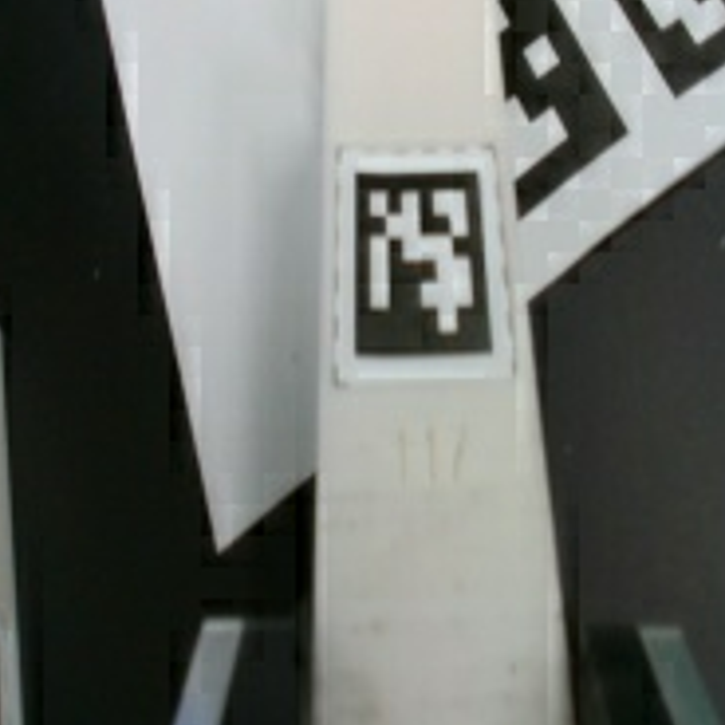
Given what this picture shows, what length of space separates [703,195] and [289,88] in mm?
94

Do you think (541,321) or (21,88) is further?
(21,88)

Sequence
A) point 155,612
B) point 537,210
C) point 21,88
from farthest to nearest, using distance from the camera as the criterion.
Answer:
point 21,88 → point 537,210 → point 155,612

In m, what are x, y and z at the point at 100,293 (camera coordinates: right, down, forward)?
(-0.055, -0.008, 0.134)

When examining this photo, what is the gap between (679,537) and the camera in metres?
0.108

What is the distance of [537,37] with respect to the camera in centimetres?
14.9

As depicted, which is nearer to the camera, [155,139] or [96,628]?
[96,628]

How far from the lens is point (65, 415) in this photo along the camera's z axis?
0.125 meters

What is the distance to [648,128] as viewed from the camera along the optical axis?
5.42 inches

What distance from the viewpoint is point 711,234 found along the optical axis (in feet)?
0.419

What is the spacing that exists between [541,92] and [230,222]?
73mm

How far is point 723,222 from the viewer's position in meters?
0.129

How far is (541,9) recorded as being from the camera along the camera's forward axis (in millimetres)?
152

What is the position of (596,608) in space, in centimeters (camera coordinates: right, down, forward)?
(4.0, 2.4, 10.5)

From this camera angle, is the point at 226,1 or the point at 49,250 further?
the point at 226,1

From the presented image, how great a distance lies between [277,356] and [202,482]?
2.0cm

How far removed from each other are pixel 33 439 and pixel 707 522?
12.5 cm

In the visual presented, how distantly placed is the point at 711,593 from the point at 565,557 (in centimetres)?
2.4

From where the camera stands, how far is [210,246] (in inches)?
5.33

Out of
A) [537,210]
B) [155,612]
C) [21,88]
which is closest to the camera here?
[155,612]

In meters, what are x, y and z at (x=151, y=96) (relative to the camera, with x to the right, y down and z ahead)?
(-0.050, -0.036, 0.151)

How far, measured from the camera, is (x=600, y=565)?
0.107 m
